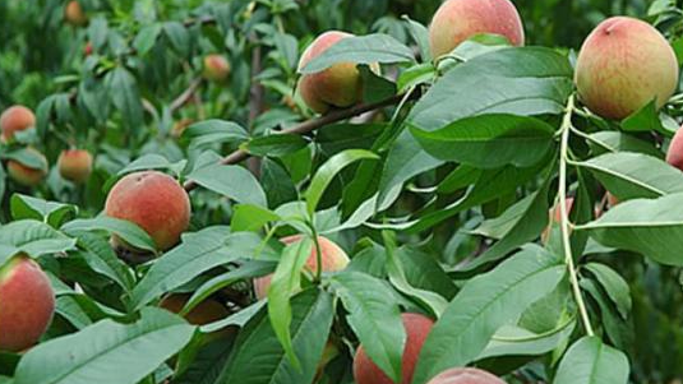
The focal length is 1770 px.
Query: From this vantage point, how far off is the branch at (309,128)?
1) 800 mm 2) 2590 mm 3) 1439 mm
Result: 3
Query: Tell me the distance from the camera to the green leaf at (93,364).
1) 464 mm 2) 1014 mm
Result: 2
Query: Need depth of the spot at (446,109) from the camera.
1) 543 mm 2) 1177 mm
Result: 2
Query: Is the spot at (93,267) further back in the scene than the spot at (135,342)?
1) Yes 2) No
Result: 1
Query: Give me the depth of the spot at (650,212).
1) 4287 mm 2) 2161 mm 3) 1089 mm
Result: 3
